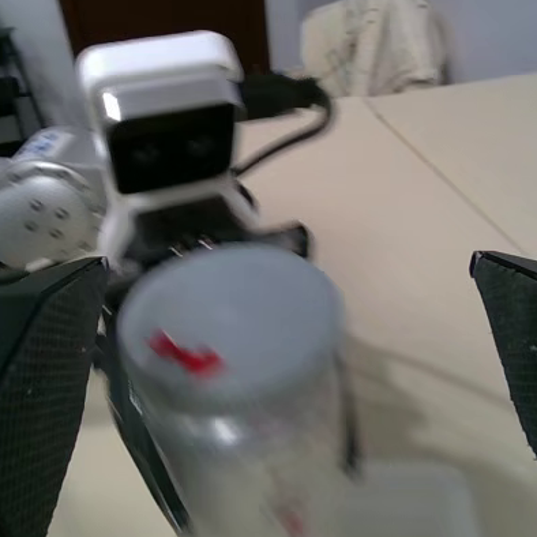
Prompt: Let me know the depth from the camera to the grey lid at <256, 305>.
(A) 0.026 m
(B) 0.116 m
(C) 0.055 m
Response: B

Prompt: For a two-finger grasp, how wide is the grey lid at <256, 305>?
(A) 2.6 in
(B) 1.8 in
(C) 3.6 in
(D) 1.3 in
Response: B

